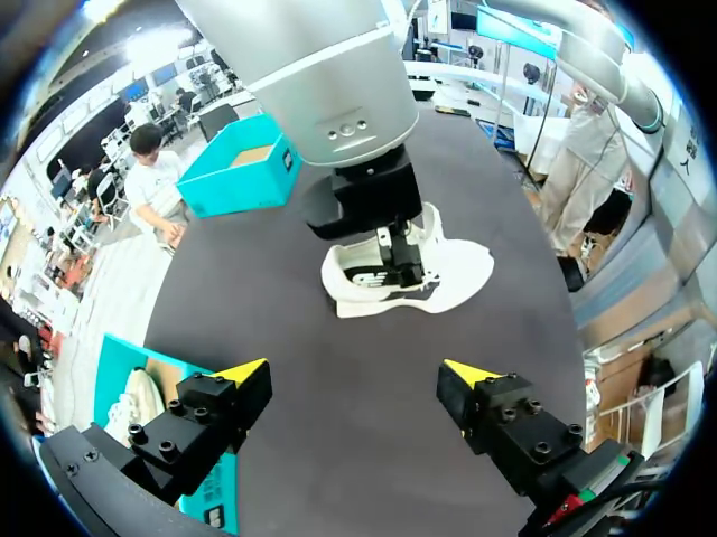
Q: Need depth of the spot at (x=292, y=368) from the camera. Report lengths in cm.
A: 35.1 cm.
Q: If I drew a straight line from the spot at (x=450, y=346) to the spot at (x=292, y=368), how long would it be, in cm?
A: 25.6 cm.
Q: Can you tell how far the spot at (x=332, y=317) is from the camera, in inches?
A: 15.4 in.
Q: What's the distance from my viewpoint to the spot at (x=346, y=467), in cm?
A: 26.3 cm.
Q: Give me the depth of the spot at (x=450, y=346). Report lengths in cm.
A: 34.6 cm.
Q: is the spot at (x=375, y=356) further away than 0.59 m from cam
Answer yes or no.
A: No.
